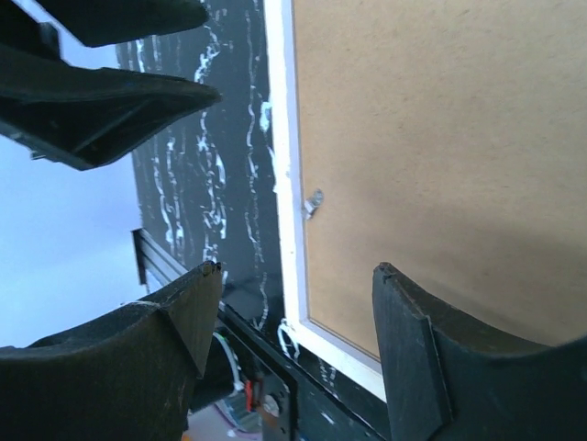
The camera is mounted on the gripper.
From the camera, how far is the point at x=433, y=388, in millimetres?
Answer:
It's about 74 millimetres away.
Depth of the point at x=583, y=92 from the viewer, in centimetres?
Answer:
That's 11.3 centimetres.
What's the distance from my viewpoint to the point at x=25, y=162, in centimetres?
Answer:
I'd say 51.6 centimetres.
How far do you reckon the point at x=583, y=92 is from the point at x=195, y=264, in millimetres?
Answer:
Close to 397 millimetres.
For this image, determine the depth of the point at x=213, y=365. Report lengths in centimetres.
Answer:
It's about 36.6 centimetres away.
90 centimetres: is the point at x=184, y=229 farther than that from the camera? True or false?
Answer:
false
